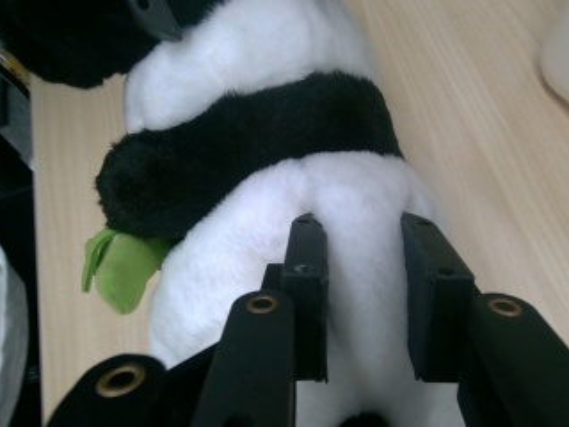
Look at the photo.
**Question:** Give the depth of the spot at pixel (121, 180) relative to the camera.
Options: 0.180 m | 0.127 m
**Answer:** 0.127 m

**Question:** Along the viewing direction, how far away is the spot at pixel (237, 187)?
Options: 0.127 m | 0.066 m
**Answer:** 0.127 m

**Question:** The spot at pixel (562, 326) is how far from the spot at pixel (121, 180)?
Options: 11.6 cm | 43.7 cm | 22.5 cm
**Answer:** 22.5 cm

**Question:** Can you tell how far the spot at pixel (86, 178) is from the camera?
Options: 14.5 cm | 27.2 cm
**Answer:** 27.2 cm

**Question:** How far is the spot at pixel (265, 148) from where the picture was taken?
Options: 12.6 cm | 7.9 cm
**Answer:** 12.6 cm

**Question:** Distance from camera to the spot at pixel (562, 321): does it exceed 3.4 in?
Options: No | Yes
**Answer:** Yes

